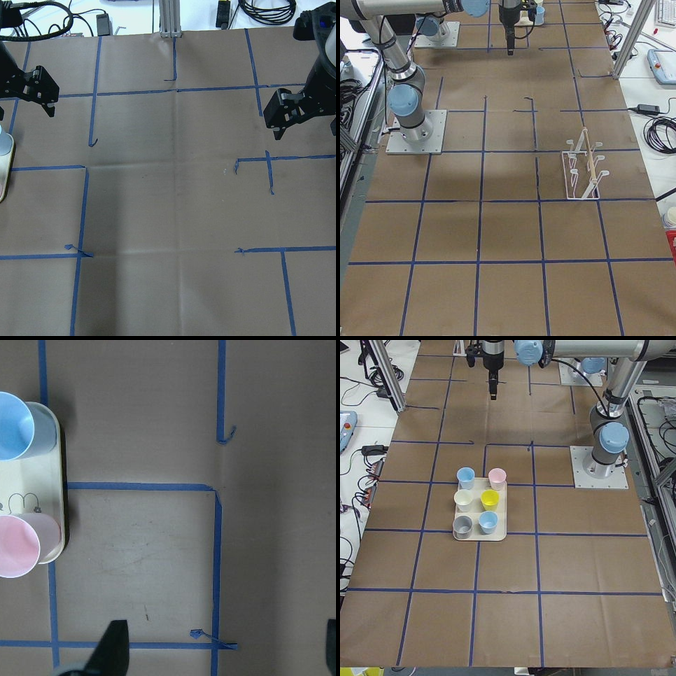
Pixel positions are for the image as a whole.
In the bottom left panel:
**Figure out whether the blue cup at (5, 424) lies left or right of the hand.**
Left.

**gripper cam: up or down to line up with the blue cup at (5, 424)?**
Up.

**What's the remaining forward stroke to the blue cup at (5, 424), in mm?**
274 mm.

